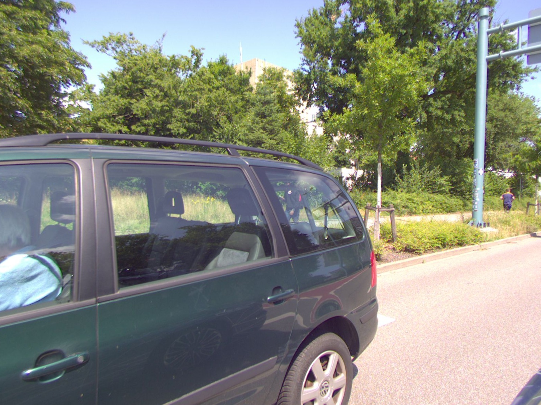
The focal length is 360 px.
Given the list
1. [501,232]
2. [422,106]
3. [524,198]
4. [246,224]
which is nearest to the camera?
[246,224]

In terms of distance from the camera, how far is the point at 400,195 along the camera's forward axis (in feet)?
70.7

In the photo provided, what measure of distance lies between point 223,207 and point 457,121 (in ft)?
84.8

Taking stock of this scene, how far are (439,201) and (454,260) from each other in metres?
16.0

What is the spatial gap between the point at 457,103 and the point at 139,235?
25745 mm

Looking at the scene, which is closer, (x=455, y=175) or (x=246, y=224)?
(x=246, y=224)

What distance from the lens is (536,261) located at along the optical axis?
8592 millimetres

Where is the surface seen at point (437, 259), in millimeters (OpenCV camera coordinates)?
(3874, 1286, 8674)

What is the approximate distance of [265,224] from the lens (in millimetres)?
3728

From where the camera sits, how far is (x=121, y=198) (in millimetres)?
1490

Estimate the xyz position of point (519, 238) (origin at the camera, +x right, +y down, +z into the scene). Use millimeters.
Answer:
(8639, 1213, 13008)

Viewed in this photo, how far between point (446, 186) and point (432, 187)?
1077mm

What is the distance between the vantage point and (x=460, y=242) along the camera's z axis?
10661 millimetres

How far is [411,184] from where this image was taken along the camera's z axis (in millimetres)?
22967

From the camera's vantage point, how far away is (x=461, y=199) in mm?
25604

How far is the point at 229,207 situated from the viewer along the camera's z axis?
75.0 inches

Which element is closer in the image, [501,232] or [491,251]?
[491,251]

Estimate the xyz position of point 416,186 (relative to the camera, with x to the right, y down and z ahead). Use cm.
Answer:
(958, -103, 2431)

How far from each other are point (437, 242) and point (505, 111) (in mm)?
29642

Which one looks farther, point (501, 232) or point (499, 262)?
point (501, 232)

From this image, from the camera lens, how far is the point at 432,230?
966 cm

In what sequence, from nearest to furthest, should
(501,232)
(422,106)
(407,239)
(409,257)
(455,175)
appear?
(409,257), (407,239), (501,232), (422,106), (455,175)

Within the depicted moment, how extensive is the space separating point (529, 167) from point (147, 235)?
20.3 meters
